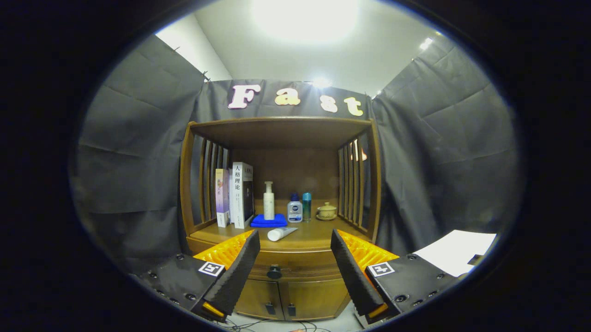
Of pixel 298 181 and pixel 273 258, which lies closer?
pixel 273 258

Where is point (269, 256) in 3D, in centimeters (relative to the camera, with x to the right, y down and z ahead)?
(-7.6, 24.4, 32.0)

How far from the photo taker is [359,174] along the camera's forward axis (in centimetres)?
47.3

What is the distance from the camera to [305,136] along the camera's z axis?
0.528 meters

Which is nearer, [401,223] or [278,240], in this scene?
[278,240]

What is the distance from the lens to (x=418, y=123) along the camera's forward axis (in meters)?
0.834

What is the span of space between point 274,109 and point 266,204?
1.297m

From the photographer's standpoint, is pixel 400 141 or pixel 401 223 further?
pixel 400 141

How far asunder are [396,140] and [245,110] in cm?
153.8

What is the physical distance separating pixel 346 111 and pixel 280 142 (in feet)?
4.304

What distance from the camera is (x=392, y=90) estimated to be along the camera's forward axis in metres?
1.149

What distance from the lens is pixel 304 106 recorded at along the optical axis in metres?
1.517

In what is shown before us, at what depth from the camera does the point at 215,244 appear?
319mm

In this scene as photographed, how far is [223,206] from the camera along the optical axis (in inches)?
18.27

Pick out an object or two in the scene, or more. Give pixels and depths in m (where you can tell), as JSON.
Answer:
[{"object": "drawer knob", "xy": [274, 272]}, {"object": "pump bottle", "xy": [268, 199], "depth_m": 0.578}, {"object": "small blue-capped bottle", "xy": [294, 208], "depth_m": 0.575}, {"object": "wooden cabinet", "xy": [282, 294]}, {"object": "white tube", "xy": [282, 234], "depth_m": 0.407}, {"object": "worktop", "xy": [314, 234], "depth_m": 0.445}]

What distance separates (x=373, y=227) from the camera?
349 millimetres

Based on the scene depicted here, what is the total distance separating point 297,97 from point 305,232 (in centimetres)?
162.0

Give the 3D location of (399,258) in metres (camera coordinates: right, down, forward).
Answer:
(0.064, 0.064, 0.065)
